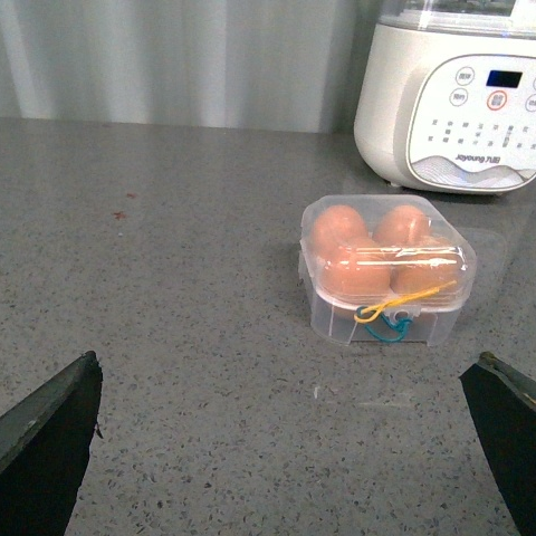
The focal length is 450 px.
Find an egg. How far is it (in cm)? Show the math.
Location: (338, 223)
Opposite edges: (310, 241), (360, 215)
Span in pixels = √((360 - 310)² + (241 - 215)²) = 56 px
Actual span ≈ 3.8 cm
Distance from the camera = focal length × actual span / span in pixels = 450 × 3.8 / 56 = 30.5 cm
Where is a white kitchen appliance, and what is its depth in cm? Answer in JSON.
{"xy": [468, 94], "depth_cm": 42.3}
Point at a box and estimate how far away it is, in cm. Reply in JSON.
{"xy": [385, 270], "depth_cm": 26.4}
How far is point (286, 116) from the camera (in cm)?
71.1
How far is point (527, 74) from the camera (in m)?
0.411
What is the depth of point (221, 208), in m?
0.454
